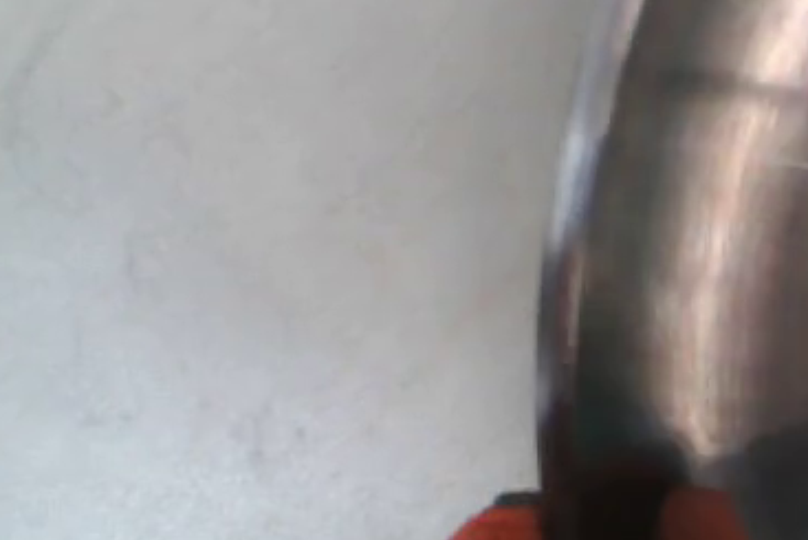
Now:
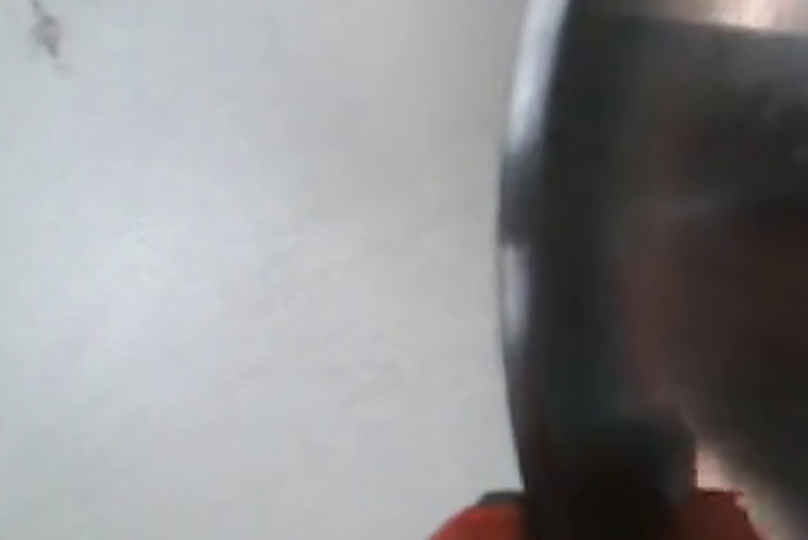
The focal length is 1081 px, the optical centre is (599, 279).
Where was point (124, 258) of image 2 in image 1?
out of view
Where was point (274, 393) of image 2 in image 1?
out of view
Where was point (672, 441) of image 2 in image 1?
moved
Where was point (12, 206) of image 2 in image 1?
out of view
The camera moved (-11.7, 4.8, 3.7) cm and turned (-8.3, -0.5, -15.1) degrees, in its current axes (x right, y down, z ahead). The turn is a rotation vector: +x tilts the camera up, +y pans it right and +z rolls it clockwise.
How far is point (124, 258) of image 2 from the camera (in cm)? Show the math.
Match in image 1: out of view, so can't triangulate
Depth ≈ 13.0 cm
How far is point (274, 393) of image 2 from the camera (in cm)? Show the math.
Match in image 1: out of view, so can't triangulate
Depth ≈ 13.7 cm
